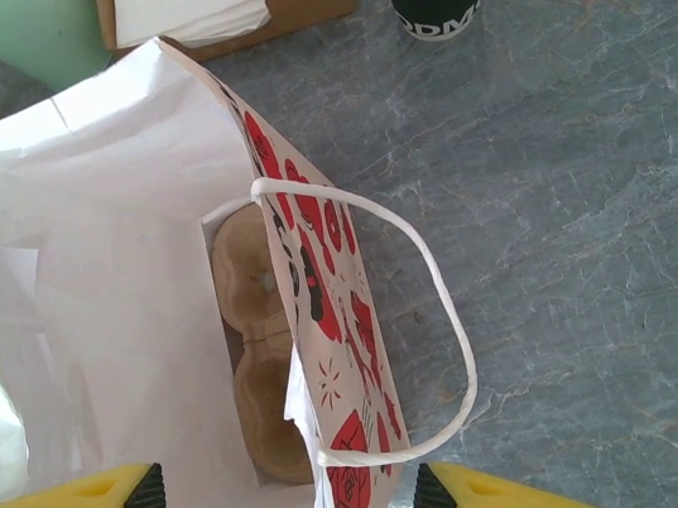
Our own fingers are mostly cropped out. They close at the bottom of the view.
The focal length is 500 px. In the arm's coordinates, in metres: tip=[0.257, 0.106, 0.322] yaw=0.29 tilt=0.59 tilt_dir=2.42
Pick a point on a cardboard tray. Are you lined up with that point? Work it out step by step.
Cardboard tray: at (256, 365)
Where the gripper would land: (422, 357)
Gap right in the image ≈ -0.118 m
Gap up in the image ≈ -0.004 m
Image right, in the arm's axes = (cos(yaw), sin(yaw)) = (cos(0.29), sin(0.29)) = (0.958, 0.286)
Image up, in the arm's axes = (-sin(yaw), cos(yaw)) = (-0.286, 0.958)
Move = gap right · image right + gap up · image up = -0.118 · (0.958, 0.286) + (-0.004) · (-0.286, 0.958) = (-0.112, -0.038) m
New position = tip + move = (0.257, 0.106) + (-0.112, -0.038) = (0.145, 0.068) m
Distance to move = √((-0.112)² + (-0.038)²) = 0.118 m
Lined up (within 0.02 m)? 0.118 ≥ 0.02, so no
